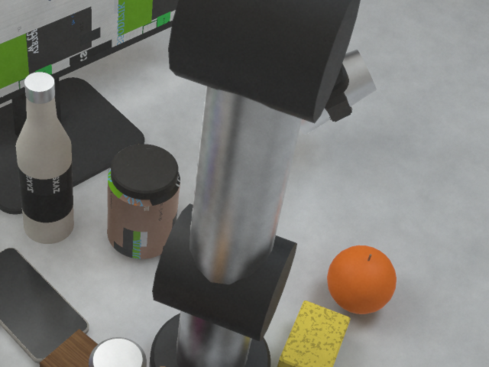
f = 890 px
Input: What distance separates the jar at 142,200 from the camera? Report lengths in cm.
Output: ~98.8 cm
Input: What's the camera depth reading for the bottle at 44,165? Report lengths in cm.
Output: ~96.5 cm
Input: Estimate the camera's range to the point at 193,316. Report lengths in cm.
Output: ~84.6 cm
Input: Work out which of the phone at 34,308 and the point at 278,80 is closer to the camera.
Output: The point at 278,80
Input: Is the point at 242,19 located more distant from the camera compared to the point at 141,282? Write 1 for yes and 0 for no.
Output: 0
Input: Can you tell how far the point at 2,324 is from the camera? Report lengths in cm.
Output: ~97.6 cm
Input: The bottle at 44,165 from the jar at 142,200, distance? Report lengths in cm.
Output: ~11.3 cm
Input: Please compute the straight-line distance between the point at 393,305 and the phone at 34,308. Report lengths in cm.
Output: ~42.0 cm
